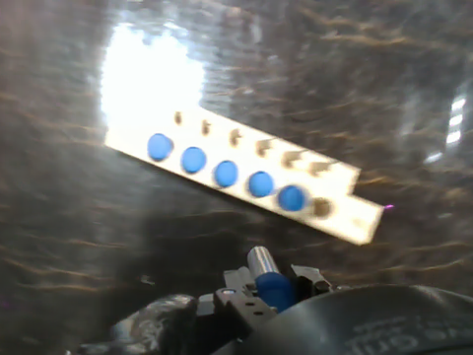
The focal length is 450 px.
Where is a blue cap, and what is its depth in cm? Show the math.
Pixel: (227, 172)
Endpoints: (225, 161), (225, 186)
Apparent size = 186 − 161 = 25 px
Real size ≈ 2.0 cm
Distance from the camera = focal length × real size ÷ apparent size = 450 × 2.0 ÷ 25 = 36.0 cm
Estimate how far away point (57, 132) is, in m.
0.443
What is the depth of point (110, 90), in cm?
44.2
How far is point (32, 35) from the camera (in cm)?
43.1
